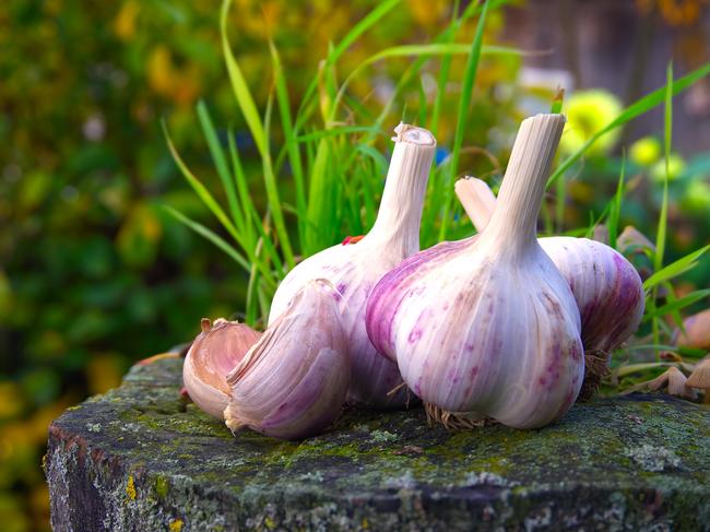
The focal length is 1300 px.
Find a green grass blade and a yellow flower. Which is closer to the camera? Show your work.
Green grass blade: at (664, 202), depth ≈ 40.6 cm
Yellow flower: at (590, 120), depth ≈ 102.1 cm
Compare the depths: 40.6 < 102.1
Closer: green grass blade
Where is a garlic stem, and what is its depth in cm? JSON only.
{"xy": [524, 184], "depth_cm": 32.5}
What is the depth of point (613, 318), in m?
0.360
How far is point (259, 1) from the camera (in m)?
0.707
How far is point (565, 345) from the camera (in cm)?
31.7
